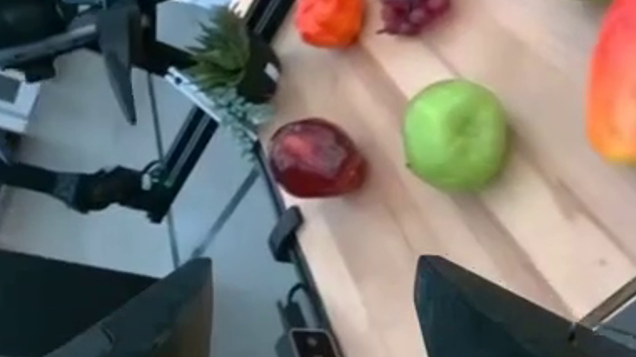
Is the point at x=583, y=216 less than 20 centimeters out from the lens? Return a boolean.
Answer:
false
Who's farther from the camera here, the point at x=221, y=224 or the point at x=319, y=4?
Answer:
the point at x=221, y=224
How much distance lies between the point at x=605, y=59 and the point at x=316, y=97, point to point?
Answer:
~34.4 centimeters
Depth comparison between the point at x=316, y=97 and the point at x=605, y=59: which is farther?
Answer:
the point at x=316, y=97
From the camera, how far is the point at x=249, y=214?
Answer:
~230.6 centimeters
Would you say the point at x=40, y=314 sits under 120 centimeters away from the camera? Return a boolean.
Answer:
false
